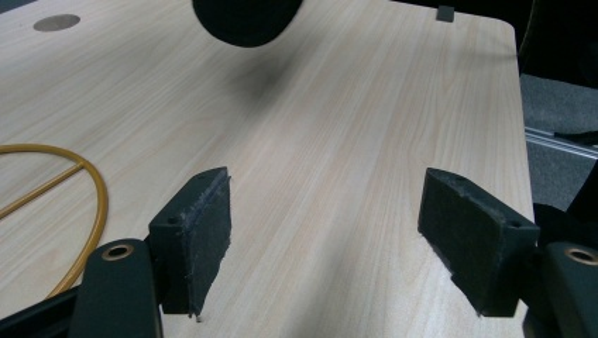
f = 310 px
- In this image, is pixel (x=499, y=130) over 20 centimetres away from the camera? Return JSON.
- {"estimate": true}
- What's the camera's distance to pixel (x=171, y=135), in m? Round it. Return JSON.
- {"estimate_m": 0.24}
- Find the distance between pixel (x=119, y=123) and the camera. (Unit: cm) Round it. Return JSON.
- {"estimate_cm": 25}
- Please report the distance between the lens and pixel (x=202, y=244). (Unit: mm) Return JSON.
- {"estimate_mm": 78}
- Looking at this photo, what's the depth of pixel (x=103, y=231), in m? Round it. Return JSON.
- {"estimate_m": 0.18}
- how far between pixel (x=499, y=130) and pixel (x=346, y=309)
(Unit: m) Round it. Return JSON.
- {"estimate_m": 0.20}
